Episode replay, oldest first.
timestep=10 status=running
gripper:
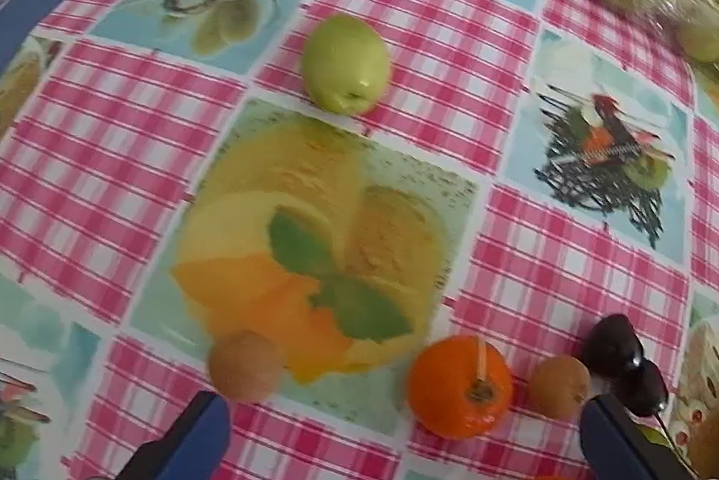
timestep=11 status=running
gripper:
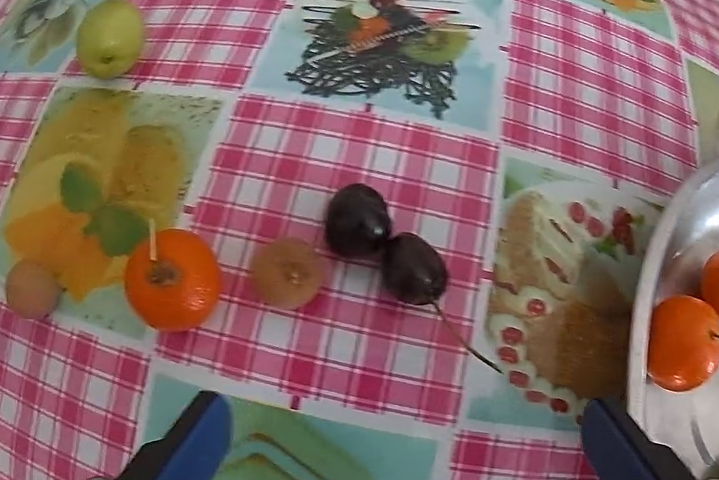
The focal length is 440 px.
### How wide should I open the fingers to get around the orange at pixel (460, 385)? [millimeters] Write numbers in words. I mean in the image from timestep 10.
Thirty-seven millimetres.

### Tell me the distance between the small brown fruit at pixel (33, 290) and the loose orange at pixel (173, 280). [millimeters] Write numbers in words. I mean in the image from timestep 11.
Seventy-seven millimetres.

